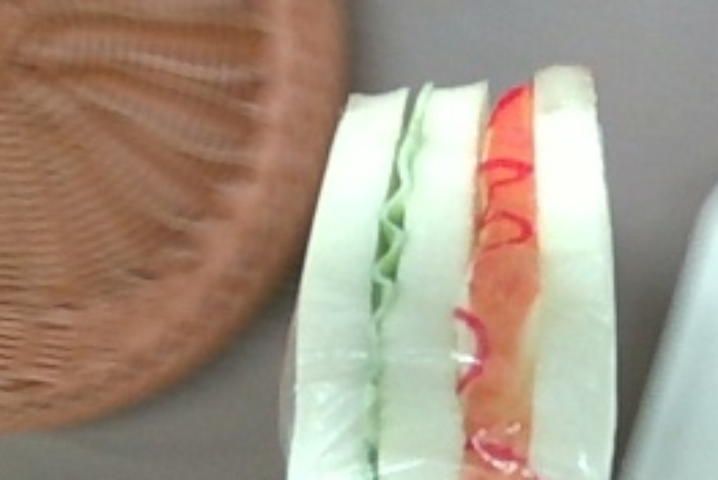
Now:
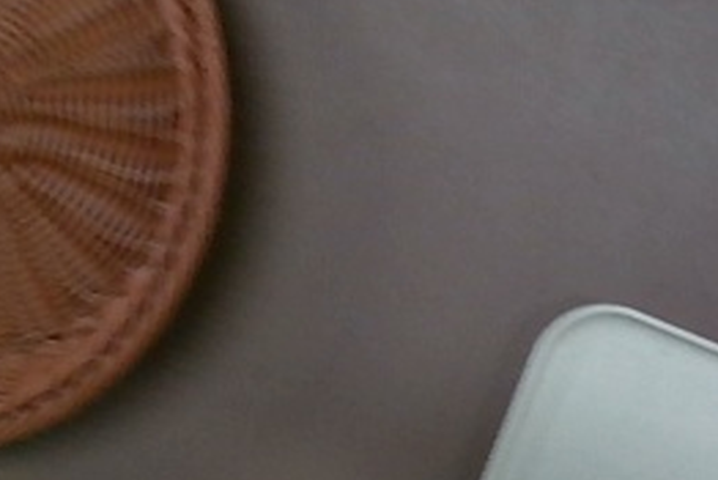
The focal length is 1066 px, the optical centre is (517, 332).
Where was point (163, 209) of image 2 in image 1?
[253, 111]
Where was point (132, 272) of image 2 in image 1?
[226, 189]
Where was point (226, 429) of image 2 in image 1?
hidden
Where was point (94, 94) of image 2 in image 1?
out of view
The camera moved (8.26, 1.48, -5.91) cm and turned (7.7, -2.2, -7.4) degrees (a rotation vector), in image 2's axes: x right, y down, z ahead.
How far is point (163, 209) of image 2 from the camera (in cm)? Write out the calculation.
Match in image 1: (253, 111)
Lens distortion: small
With the camera's turn undone = (253, 111) rotated by (-7.7, 2.2, 7.4) degrees = (321, 230)
Disparity in x = 321 - 163 = 158 px
Pixels from centre = 321 - 517 = -196 px
Depth = (focal length * move right - pixels from centre * move ahead) / disparity = (1066 * 8.26 - (-196) * (-5.91)) / 158 = (8805.16 - 1158.36) / 158 = 7646.8 / 158 = 48.4 cm
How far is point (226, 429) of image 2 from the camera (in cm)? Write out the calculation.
Match in image 1: hidden, so can't triangulate
Depth: about 49.7 cm
